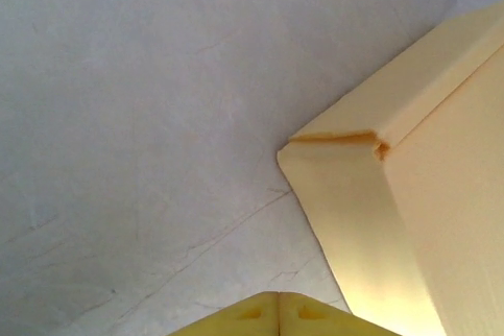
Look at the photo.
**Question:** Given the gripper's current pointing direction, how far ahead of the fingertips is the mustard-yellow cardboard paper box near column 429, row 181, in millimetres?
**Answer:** 35 mm

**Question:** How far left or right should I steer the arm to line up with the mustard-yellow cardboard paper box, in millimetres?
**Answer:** Right 43 mm

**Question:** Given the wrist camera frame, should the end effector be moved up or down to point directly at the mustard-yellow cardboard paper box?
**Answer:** Up

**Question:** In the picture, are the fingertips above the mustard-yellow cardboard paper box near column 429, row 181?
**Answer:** No

